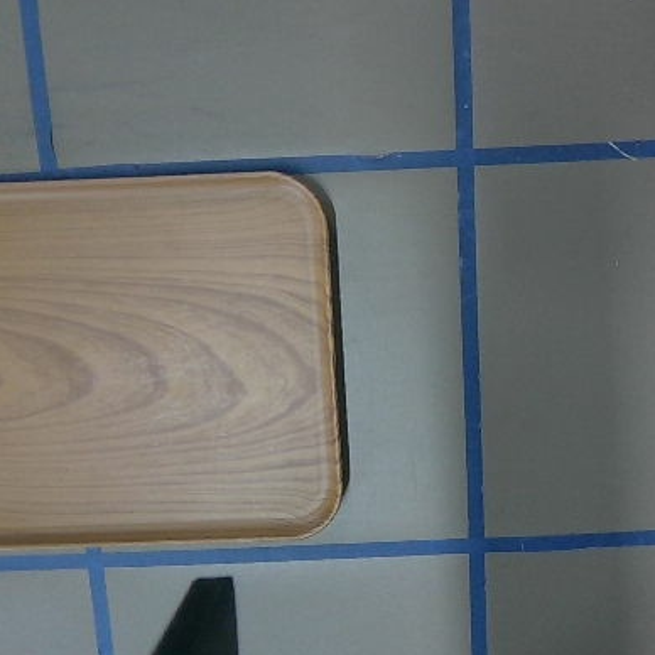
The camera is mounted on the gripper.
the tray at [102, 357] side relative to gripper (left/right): left
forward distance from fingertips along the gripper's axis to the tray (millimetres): 315
